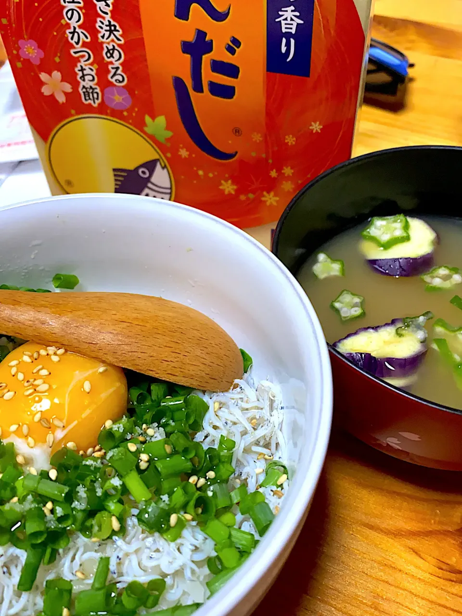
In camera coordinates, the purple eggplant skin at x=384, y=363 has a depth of 27.2 cm.
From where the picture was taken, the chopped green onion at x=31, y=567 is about 23.0 cm away.
